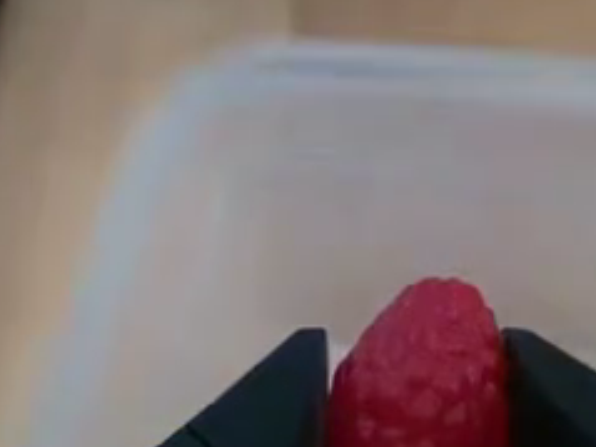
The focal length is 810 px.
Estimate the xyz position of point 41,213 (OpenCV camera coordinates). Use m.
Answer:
(-0.076, -0.003, 0.246)

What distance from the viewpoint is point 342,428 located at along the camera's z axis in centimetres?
9.7

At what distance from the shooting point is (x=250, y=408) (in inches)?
3.10

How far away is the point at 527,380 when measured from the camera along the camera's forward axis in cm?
8.7

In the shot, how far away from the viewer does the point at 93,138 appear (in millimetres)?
246

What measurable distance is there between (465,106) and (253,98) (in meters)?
0.06

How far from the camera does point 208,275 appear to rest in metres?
0.23

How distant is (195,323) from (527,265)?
0.296 ft

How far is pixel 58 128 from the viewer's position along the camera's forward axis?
251 mm

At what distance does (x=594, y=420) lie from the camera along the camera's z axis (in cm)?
7.5

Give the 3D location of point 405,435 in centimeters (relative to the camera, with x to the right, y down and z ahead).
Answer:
(1.3, 2.5, 9.4)

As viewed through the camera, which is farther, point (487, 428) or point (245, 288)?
point (245, 288)

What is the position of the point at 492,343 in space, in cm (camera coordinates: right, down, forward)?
(2.4, 1.5, 10.0)

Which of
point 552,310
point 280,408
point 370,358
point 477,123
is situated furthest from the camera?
point 477,123

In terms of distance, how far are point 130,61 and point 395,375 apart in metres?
0.18

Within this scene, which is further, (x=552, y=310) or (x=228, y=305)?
(x=228, y=305)

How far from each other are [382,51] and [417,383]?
150 millimetres

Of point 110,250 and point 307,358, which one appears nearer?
point 307,358

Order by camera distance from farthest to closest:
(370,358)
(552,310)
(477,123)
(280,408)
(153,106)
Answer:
(153,106), (477,123), (552,310), (370,358), (280,408)

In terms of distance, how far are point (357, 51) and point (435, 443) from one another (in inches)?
6.19

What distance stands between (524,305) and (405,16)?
8.9 cm

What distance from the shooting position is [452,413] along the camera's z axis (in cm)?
9.3

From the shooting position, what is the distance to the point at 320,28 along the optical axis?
9.25 inches
